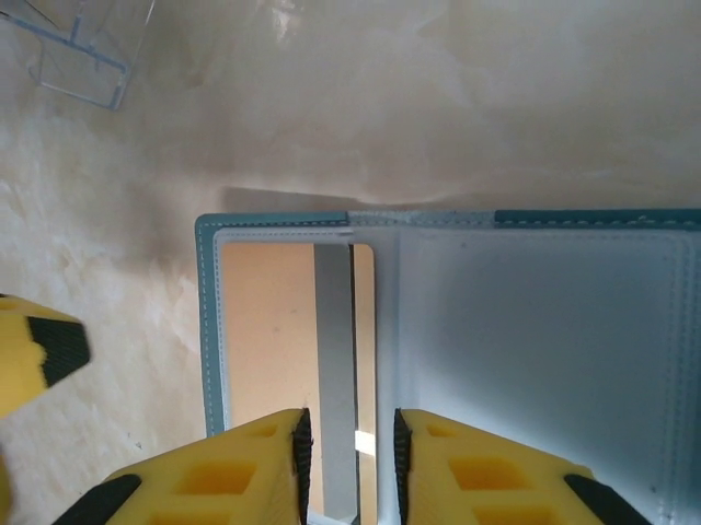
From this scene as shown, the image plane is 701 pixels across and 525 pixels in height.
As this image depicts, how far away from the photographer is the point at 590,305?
0.086 meters

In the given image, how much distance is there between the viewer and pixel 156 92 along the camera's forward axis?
17.3 centimetres

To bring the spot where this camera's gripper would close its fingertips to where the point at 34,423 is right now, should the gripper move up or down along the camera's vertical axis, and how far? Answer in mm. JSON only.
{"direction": "down", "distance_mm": 74}

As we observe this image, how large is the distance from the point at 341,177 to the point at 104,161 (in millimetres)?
137

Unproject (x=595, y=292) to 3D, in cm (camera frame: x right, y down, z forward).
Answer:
(4.9, 0.5, 8.5)

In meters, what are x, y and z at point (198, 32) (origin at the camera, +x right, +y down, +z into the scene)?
(-0.055, -0.085, 0.155)

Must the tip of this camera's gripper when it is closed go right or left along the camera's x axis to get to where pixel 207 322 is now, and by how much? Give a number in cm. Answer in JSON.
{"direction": "left", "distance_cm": 5.1}

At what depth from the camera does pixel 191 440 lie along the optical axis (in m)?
0.192

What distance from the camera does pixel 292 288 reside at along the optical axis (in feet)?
0.426

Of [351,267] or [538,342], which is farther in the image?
[351,267]

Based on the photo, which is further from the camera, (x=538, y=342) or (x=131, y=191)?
(x=131, y=191)

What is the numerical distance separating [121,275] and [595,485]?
0.683 feet

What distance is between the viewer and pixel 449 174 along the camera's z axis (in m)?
0.110

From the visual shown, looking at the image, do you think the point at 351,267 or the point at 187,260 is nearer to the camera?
the point at 351,267

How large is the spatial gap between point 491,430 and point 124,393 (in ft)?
0.633

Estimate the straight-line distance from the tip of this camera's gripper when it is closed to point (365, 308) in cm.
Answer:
3.5

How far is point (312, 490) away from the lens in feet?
0.443

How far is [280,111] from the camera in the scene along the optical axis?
5.45 inches

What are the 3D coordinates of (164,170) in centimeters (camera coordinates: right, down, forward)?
(-7.7, -4.0, 17.6)

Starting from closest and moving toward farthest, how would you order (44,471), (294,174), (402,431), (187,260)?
1. (402,431)
2. (294,174)
3. (187,260)
4. (44,471)

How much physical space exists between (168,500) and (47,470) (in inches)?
12.64

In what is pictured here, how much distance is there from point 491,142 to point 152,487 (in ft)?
0.319

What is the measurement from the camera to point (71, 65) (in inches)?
8.16

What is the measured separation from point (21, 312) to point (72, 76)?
13.6 cm

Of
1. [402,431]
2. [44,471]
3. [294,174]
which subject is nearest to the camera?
[402,431]

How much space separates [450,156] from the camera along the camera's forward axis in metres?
0.110

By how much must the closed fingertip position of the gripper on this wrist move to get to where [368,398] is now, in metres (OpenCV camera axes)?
(0.004, 0.002, 0.028)
